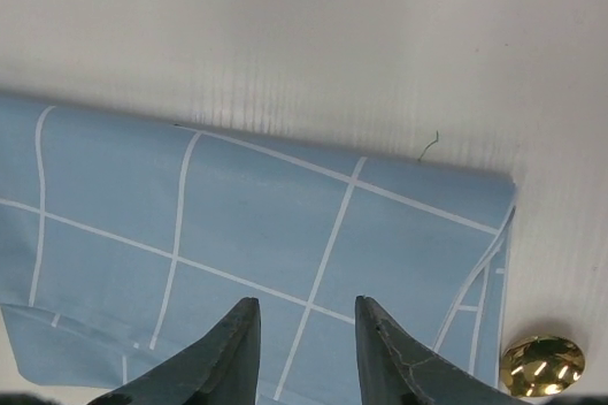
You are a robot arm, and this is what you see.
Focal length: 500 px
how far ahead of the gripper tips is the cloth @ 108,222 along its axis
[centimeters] 11.5
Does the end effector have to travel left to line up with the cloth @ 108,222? Yes.
